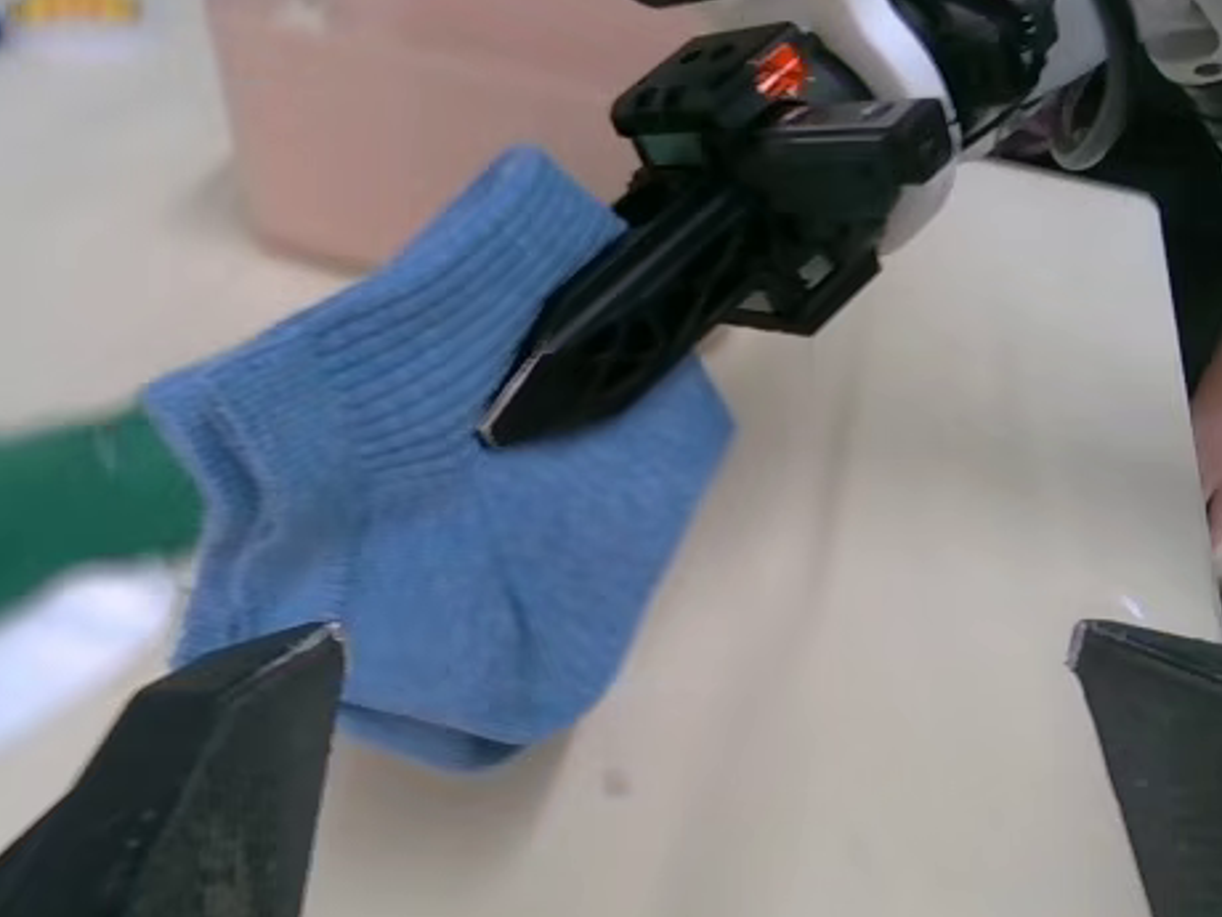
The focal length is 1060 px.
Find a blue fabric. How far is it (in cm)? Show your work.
Pixel: (490, 578)
Opposite edges: (313, 310), (580, 716)
Size in the image = sqrt((580 - 313)**2 + (716 - 310)**2) = 486 px
Real size ~ 9.4 cm
Distance = focal length * real size / size in the image = 1060 * 9.4 / 486 = 20.5 cm
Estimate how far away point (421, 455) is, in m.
0.19
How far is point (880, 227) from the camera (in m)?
0.22
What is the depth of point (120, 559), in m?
0.29
